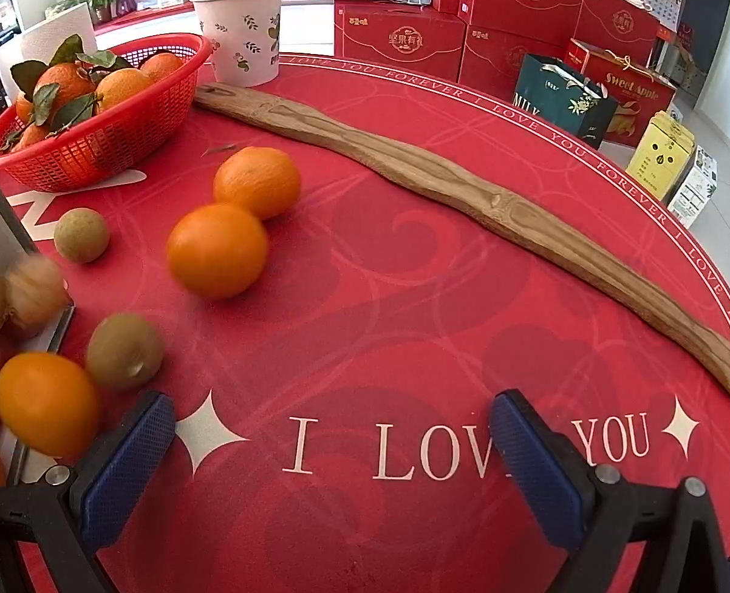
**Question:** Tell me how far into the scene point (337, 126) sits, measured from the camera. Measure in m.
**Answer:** Approximately 0.189 m

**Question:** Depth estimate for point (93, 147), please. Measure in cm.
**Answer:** Approximately 13.6 cm

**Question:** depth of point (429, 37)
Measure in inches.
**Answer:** Approximately 37.8 in

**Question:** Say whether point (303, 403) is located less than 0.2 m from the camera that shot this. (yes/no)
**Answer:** Yes

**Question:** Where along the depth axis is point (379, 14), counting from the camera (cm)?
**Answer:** Approximately 90.3 cm

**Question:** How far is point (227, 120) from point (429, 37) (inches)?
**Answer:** Approximately 42.3 in

